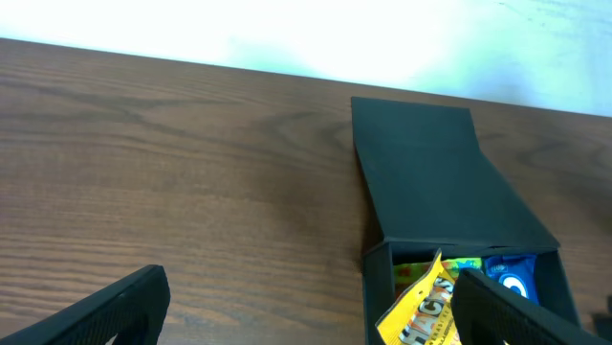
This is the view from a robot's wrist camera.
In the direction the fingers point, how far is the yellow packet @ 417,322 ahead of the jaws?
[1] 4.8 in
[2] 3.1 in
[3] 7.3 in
[1] 4.8 in
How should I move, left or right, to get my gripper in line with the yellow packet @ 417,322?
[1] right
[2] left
[1] right
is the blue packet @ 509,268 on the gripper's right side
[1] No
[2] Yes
[2] Yes
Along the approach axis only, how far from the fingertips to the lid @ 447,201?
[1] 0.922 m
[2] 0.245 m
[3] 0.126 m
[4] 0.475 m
[2] 0.245 m
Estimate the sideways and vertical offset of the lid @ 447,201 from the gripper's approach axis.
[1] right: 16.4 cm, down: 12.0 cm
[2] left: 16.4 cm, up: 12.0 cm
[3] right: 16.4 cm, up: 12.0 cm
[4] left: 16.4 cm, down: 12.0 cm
[1] right: 16.4 cm, down: 12.0 cm
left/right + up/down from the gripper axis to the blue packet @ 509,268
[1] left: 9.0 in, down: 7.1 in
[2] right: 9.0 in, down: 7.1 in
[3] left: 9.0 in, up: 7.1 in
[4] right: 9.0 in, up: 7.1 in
[2] right: 9.0 in, down: 7.1 in
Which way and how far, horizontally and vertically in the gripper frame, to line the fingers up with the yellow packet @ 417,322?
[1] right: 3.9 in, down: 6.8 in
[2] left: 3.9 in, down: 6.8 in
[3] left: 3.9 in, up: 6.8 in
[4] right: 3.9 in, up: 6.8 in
[1] right: 3.9 in, down: 6.8 in
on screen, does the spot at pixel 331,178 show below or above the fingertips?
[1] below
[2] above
[2] above
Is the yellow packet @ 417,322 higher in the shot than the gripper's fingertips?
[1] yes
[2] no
[2] no
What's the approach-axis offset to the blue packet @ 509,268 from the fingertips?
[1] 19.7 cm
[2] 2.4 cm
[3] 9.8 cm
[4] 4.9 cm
[1] 19.7 cm
